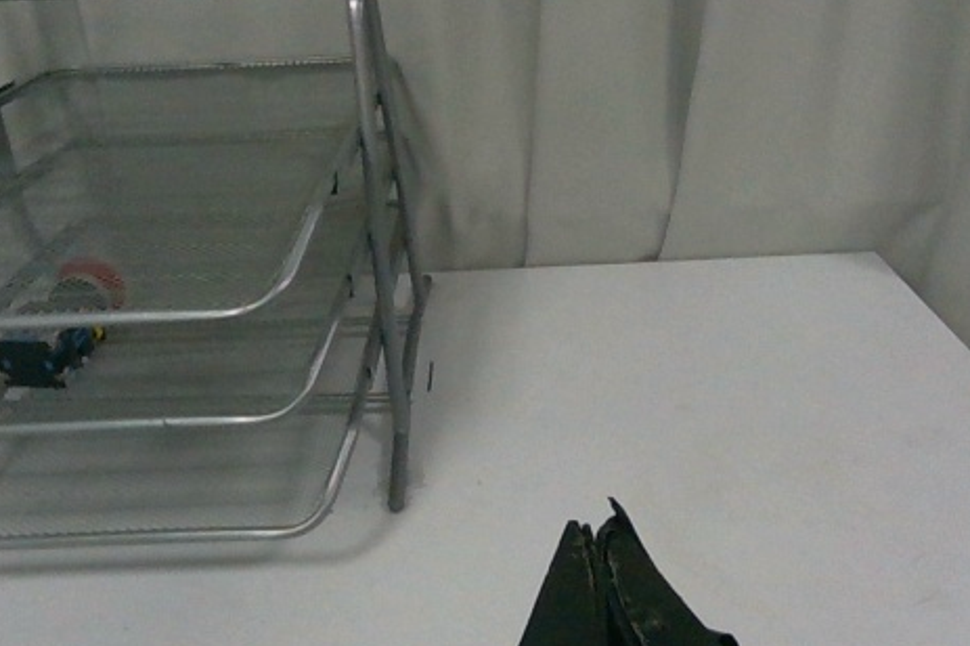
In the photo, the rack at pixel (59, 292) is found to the left of the gripper.
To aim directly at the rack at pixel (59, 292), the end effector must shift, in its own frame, down.
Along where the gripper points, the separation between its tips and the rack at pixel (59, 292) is 27.3 centimeters.
